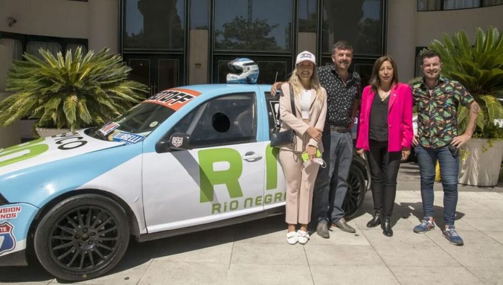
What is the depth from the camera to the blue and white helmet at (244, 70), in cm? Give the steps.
Opposite edges: (226, 74), (259, 74)
Real span across the line of sight ≈ 37.4 cm
Span in the image = 259 - 226 = 33 px
Focal length ≈ 440 px
Depth = focal length × real span / span in the image = 440 × 37.4 / 33 = 498.7 cm
